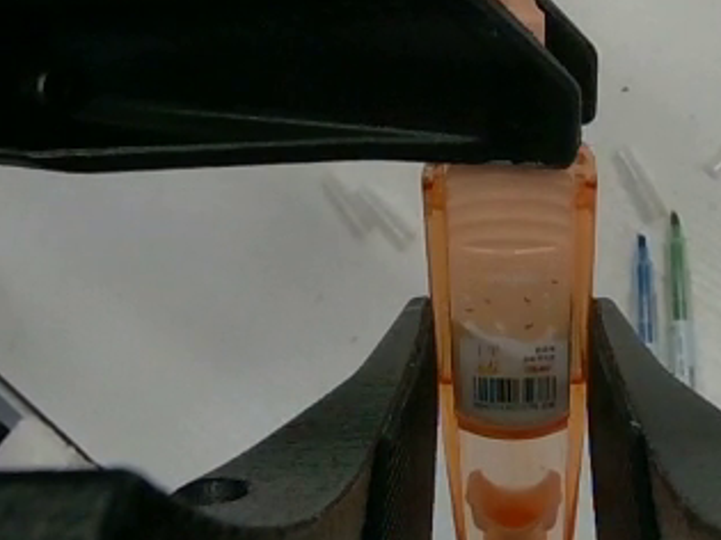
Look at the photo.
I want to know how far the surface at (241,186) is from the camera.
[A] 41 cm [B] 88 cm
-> A
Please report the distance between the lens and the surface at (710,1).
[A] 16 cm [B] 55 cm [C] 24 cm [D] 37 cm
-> D
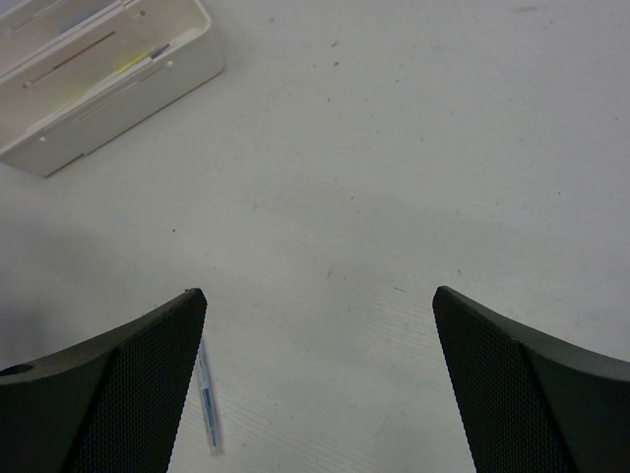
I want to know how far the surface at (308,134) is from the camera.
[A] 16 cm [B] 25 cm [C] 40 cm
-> C
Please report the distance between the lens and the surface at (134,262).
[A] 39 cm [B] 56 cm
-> A
